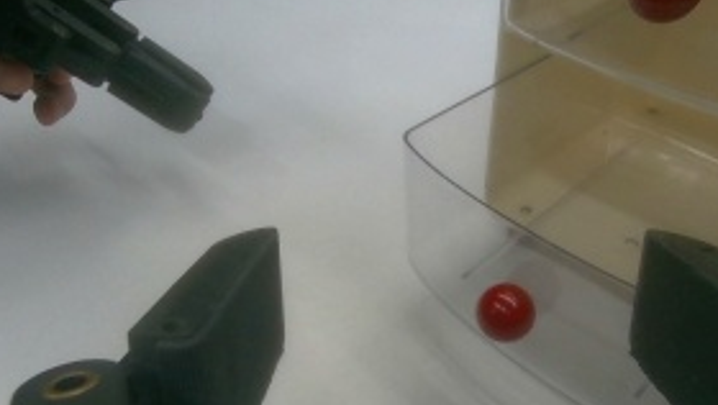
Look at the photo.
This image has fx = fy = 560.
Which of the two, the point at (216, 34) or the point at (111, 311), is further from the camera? point at (216, 34)
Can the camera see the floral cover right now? no
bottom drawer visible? yes
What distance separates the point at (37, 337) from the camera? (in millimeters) 239
